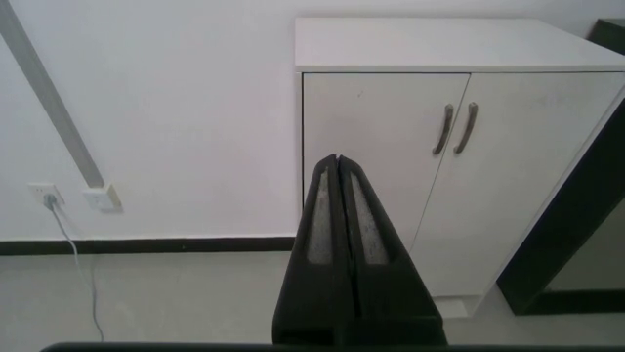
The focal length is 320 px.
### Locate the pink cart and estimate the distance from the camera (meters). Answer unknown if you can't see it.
unknown

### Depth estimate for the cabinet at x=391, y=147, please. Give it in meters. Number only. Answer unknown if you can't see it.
0.525

